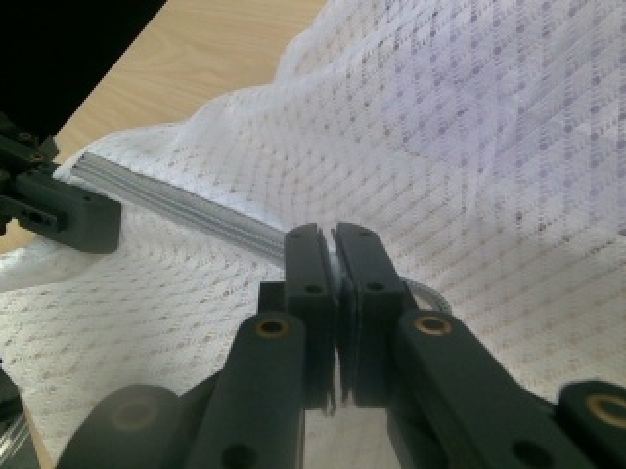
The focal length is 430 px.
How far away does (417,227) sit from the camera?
0.16m

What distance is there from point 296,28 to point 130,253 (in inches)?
7.76

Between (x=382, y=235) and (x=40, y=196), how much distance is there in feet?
0.44

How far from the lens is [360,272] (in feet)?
0.27

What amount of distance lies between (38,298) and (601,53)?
20.4 centimetres

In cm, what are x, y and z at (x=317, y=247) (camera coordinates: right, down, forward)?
(0.1, 0.3, 9.4)

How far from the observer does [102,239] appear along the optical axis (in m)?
0.16

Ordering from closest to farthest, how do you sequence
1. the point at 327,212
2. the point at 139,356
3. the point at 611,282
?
1. the point at 611,282
2. the point at 139,356
3. the point at 327,212

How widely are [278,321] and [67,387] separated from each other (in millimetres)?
100

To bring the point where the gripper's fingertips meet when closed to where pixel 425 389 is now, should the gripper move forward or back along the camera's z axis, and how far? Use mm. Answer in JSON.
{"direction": "back", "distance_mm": 53}

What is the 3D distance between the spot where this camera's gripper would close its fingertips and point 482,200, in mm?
68

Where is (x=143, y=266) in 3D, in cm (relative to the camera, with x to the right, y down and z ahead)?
(-6.9, 1.3, 16.9)

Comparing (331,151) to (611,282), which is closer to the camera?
(611,282)

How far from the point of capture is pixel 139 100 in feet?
1.17

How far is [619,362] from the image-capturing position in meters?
0.12

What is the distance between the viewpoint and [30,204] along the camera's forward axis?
0.16 m

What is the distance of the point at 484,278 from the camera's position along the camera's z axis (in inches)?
5.70

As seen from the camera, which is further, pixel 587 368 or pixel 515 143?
pixel 515 143

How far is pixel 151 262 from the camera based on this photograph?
0.17 metres

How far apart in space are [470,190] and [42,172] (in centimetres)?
16.5

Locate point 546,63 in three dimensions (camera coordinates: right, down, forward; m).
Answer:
(0.074, -0.055, 0.138)

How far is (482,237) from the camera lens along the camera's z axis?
146 millimetres

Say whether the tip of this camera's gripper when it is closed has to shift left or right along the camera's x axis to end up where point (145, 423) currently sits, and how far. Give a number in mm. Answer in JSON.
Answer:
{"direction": "left", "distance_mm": 24}

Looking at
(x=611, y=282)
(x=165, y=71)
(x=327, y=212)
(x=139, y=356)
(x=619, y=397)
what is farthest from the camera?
(x=165, y=71)

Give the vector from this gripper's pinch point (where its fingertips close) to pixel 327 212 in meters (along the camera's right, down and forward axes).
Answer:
(0.003, -0.016, 0.069)

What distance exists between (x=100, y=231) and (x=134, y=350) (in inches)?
1.99

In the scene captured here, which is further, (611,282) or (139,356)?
(139,356)
